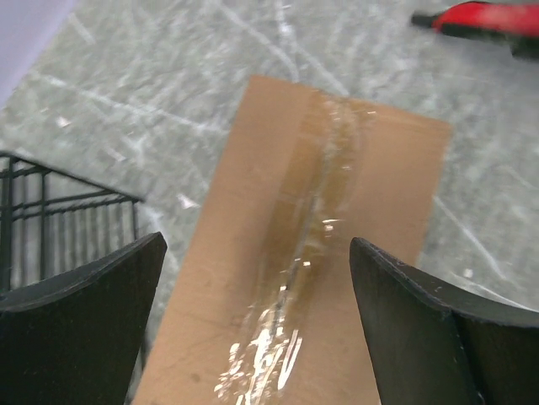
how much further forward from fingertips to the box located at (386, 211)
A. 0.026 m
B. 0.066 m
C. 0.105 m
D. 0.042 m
B. 0.066 m
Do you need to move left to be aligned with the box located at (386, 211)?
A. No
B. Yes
A. No
